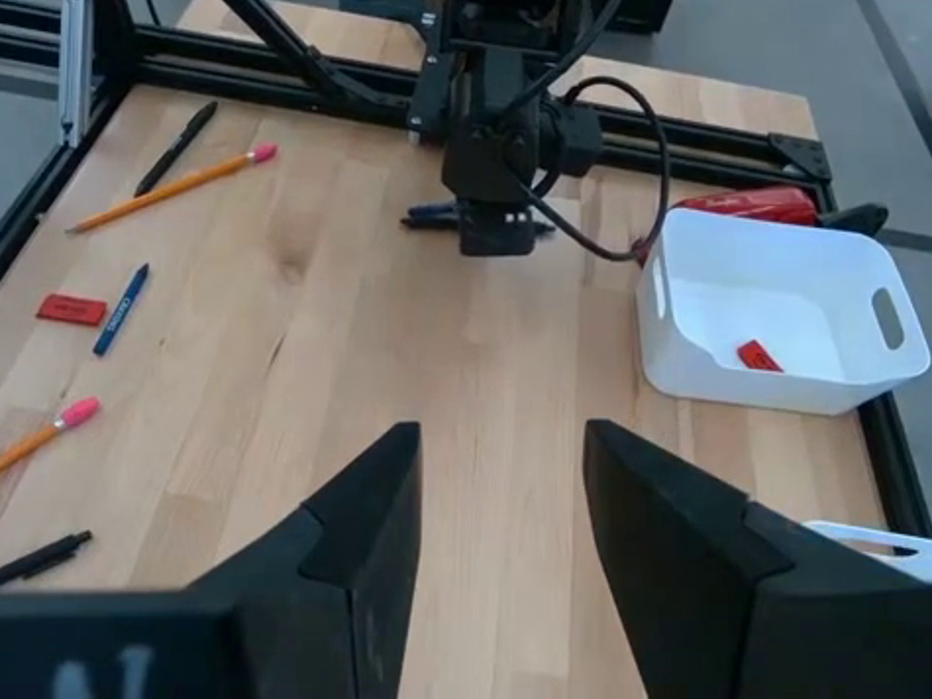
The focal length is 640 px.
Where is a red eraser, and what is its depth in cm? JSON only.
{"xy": [63, 307], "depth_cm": 49.8}
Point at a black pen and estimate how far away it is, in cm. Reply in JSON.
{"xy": [207, 110], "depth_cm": 64.1}
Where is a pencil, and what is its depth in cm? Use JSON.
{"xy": [75, 415], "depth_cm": 44.9}
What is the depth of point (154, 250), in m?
0.54
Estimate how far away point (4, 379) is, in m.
0.46
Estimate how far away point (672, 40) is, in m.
2.46
